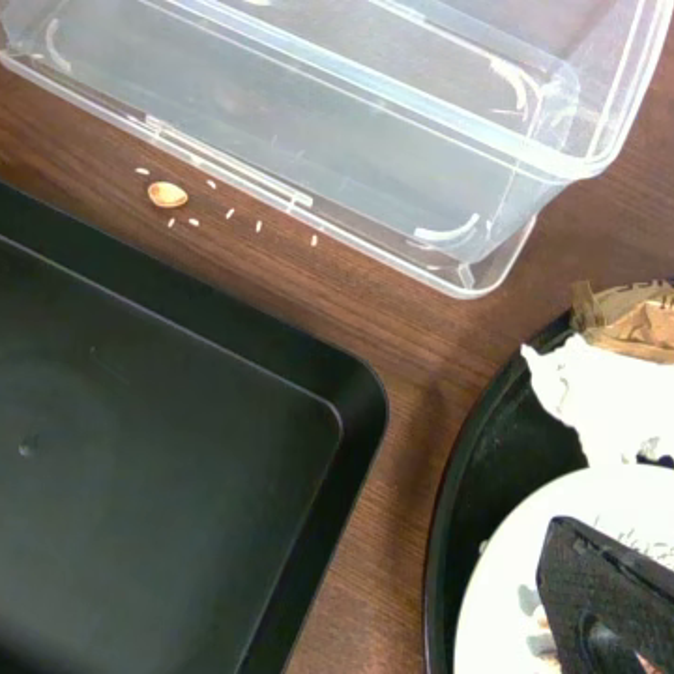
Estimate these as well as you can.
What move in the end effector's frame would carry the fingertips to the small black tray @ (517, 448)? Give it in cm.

It's 12.8 cm to the right, 10.3 cm down and 16.8 cm forward in the gripper's frame.

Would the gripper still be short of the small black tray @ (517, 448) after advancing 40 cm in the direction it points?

No

